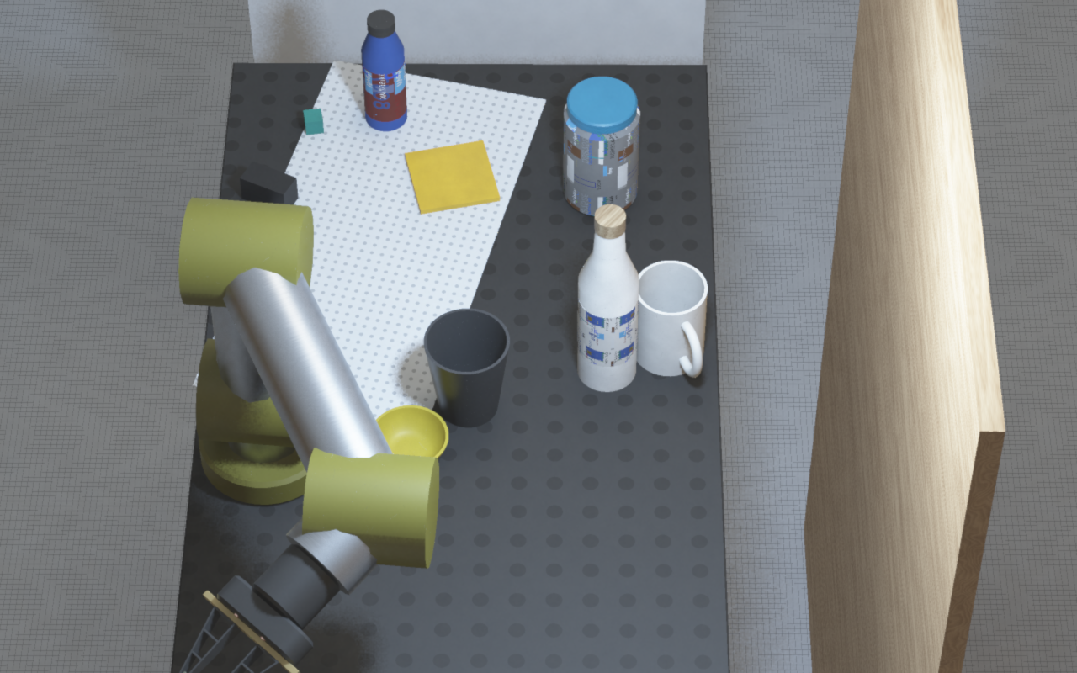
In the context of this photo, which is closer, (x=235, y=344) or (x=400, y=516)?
(x=400, y=516)

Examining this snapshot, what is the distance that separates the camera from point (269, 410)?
2947 millimetres

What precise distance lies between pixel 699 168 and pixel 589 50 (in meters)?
0.471

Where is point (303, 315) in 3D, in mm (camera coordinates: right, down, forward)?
(-213, -19, 2788)

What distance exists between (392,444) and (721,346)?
1.299 m

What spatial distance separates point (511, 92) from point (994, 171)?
1323 millimetres

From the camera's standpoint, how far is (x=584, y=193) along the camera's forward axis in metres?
3.246

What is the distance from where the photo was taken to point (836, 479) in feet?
11.852

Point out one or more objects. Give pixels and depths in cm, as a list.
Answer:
- block (267, 185): 326.1 cm
- cup (467, 364): 310.8 cm

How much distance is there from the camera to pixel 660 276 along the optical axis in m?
3.119

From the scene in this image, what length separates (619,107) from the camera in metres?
3.183

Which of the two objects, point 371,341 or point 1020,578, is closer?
point 371,341

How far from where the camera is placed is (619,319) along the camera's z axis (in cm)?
303.6

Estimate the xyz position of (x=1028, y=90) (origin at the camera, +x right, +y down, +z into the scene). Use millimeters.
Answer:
(735, -369, 4626)

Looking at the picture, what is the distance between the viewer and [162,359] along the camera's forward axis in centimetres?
429.0

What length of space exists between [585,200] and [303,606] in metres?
0.722

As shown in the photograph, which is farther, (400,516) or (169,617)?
(169,617)

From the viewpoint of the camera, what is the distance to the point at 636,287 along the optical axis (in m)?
3.025
